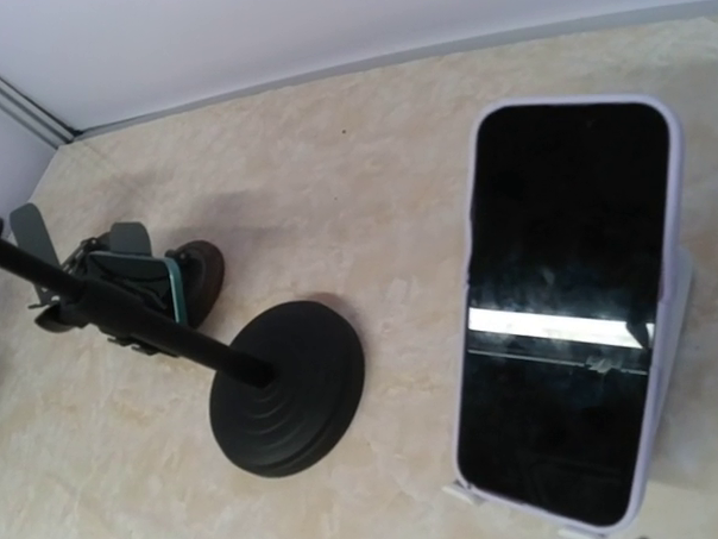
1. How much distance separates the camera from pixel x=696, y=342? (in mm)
About 254 mm from the camera.
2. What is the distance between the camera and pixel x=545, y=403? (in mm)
The depth is 207 mm.
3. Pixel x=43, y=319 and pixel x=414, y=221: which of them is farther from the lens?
Pixel x=414, y=221.
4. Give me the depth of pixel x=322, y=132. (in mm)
Close to 491 mm.
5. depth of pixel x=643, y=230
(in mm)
Roughly 182 mm from the viewpoint.
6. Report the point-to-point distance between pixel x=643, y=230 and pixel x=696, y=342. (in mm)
It's about 106 mm.
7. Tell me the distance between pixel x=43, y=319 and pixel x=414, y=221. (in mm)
It comes to 226 mm.
